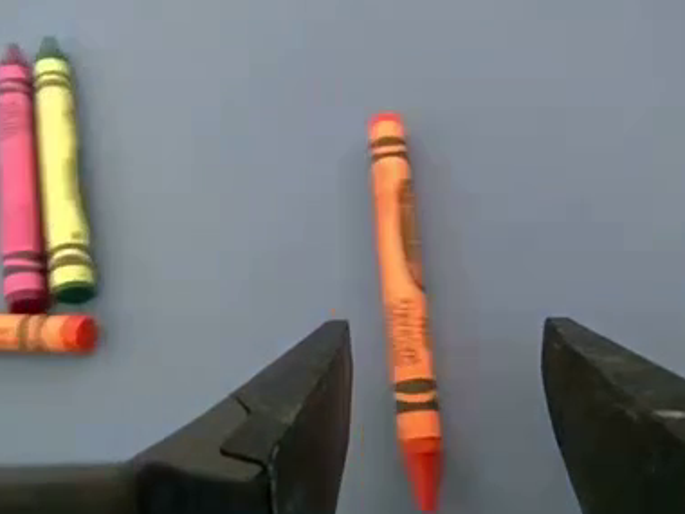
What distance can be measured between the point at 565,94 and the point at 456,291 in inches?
2.47

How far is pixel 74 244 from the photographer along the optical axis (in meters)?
0.145

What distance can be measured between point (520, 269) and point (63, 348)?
10.3cm

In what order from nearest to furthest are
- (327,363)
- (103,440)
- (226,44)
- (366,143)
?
(327,363) → (103,440) → (366,143) → (226,44)

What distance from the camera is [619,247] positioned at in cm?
12.7

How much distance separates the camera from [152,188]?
0.157 metres

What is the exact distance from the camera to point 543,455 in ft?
0.363

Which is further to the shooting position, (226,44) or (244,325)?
(226,44)

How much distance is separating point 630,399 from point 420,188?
0.270 feet

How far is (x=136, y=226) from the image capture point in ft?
0.501

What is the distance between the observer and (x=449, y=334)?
4.93 inches

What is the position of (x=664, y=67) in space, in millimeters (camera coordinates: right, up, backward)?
(85, 50, -147)

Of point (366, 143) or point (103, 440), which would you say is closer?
point (103, 440)

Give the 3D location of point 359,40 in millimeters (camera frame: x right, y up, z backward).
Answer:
(5, 63, -169)

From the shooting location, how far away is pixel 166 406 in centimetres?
12.9

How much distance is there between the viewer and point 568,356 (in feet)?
0.288

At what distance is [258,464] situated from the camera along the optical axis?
6.0 cm

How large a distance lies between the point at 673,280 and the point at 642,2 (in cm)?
8.7

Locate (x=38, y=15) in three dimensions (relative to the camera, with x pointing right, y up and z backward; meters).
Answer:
(-0.098, 0.079, -0.198)

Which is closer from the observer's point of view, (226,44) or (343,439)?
(343,439)

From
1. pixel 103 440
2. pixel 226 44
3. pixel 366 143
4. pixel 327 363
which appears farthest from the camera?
pixel 226 44

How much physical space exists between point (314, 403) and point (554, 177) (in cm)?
9.1

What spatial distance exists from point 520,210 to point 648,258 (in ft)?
0.100
